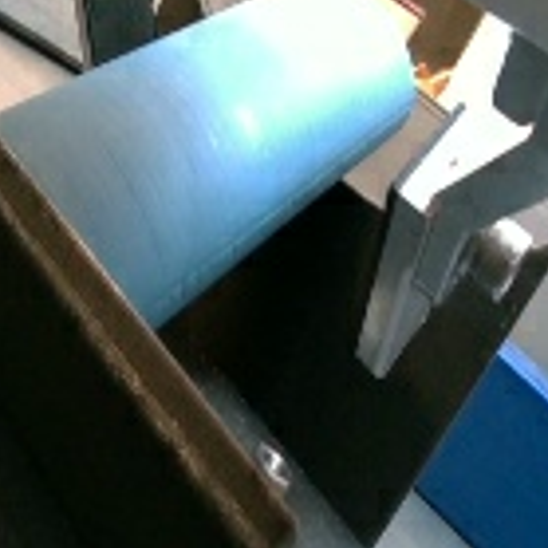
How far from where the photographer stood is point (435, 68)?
2.30 meters

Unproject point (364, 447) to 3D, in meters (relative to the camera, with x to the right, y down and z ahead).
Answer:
(0.022, 0.032, 0.152)

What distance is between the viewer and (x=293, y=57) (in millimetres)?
134

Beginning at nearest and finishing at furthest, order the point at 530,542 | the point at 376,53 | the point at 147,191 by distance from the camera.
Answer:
the point at 147,191 → the point at 376,53 → the point at 530,542

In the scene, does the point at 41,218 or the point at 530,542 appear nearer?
the point at 41,218

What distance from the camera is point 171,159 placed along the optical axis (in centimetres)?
11.0

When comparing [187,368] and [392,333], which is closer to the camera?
[392,333]

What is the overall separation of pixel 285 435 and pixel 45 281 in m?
0.10

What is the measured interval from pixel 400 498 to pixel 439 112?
19.26 inches

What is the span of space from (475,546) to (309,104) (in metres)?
0.16

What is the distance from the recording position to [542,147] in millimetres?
96

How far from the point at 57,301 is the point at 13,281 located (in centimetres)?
1.2

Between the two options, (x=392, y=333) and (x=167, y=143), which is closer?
(x=167, y=143)

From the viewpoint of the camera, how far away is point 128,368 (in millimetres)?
63

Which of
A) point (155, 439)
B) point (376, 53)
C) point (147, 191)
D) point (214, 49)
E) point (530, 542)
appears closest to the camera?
point (155, 439)

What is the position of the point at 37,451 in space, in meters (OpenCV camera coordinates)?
(-0.037, 0.021, 0.093)

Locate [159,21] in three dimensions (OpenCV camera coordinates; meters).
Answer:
(-0.034, -0.056, 0.181)

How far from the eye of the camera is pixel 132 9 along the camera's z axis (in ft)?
0.50

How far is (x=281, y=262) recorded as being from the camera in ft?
0.53

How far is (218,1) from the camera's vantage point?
0.59m

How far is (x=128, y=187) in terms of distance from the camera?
0.10 metres
